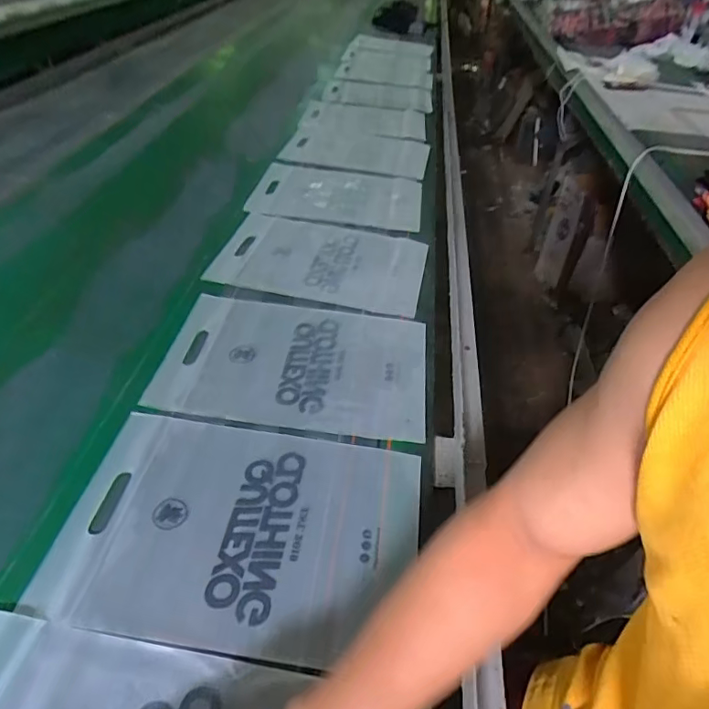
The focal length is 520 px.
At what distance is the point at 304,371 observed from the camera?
729mm

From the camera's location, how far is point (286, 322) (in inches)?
31.90

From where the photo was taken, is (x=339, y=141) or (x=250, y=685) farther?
(x=339, y=141)

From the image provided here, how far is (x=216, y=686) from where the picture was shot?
0.446 meters

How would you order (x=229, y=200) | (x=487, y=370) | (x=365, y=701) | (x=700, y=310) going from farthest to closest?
(x=487, y=370), (x=229, y=200), (x=365, y=701), (x=700, y=310)

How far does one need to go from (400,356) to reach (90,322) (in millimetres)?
466

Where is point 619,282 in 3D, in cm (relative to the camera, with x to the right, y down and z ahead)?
(89.6, -24.2, 175.2)

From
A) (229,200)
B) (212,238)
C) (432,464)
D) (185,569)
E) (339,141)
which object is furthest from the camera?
(339,141)

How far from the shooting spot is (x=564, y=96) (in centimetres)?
195.6

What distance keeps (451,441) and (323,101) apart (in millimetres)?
1235

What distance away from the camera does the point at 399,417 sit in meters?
0.681

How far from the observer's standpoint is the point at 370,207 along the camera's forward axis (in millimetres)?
1088

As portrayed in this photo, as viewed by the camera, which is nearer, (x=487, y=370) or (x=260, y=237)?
(x=260, y=237)

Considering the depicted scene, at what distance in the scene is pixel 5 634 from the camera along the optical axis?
0.460m

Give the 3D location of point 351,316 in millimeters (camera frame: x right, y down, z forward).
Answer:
(-5, -61, 834)

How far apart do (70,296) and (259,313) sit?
0.293 metres

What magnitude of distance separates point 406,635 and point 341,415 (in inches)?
13.23

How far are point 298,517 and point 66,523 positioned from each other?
24.2 cm

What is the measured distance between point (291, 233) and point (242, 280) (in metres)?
0.170

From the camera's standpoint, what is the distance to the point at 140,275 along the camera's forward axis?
2.806ft

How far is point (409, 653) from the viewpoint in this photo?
36.5 centimetres

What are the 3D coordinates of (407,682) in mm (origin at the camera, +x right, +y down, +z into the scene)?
(36, 227, 358)

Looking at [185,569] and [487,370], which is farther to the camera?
[487,370]
